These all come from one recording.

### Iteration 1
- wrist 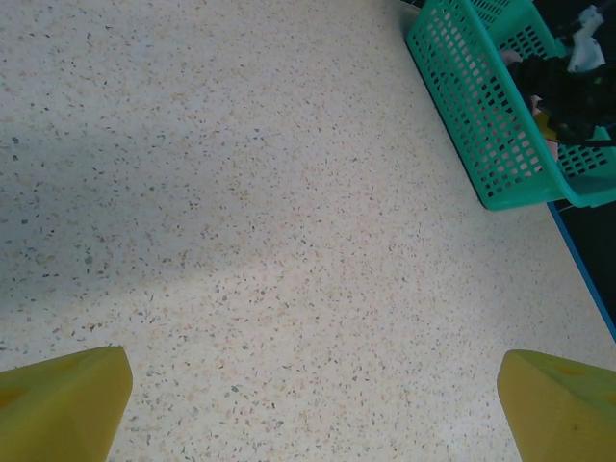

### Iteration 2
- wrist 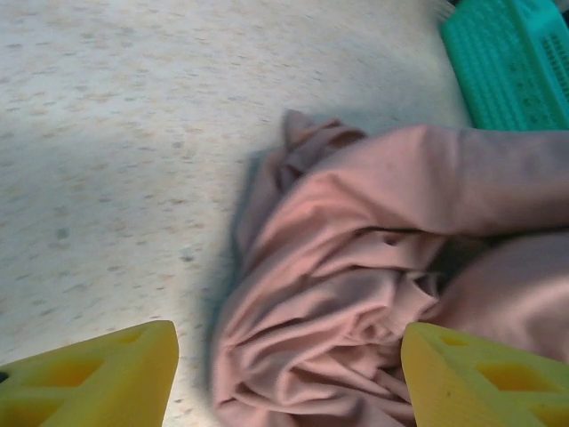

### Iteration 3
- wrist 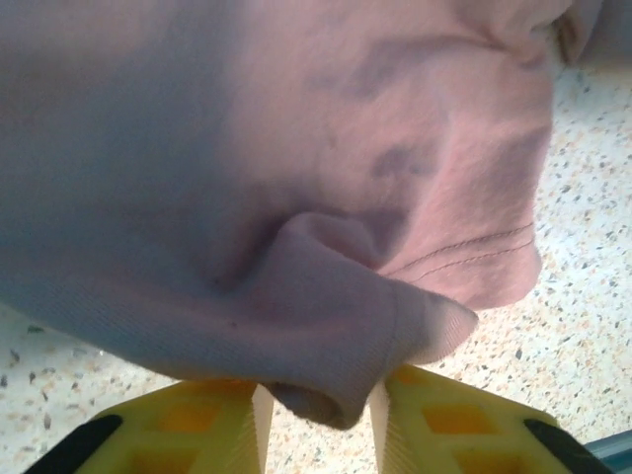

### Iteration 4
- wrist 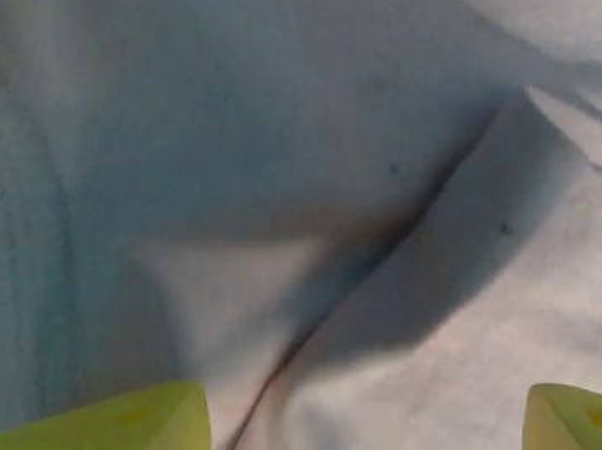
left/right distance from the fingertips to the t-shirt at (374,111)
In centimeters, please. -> 0.1 cm to the right
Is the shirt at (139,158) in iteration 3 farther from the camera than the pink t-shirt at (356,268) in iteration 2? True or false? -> false
